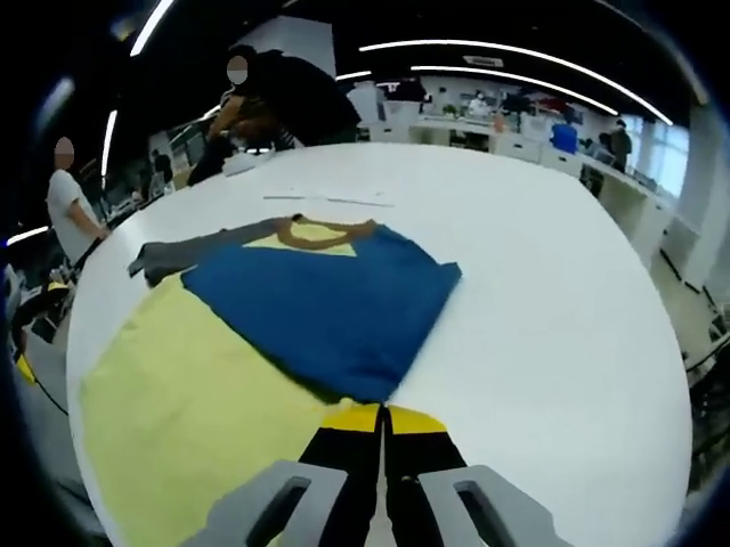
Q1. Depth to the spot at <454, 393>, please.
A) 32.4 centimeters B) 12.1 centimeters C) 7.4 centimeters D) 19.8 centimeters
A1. B

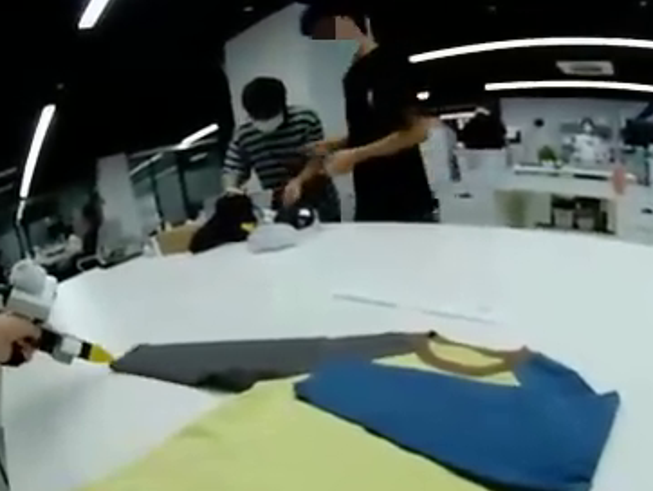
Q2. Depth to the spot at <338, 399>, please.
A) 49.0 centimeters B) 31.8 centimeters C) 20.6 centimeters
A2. B

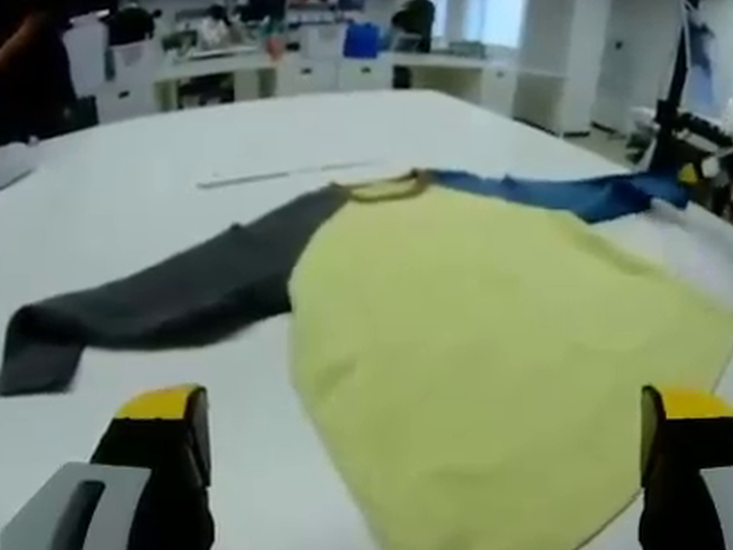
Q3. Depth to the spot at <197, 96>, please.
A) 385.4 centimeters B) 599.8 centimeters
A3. A

